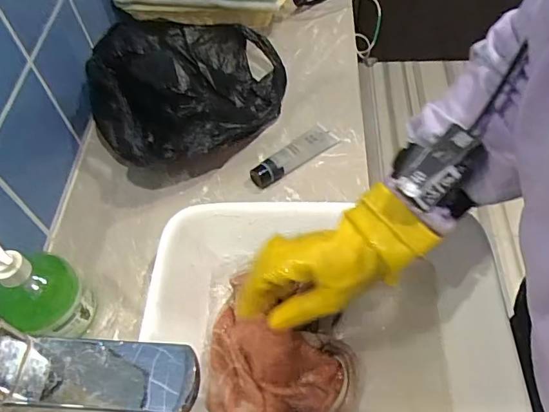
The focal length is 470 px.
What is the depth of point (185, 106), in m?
0.609
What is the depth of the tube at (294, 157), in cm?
65.8
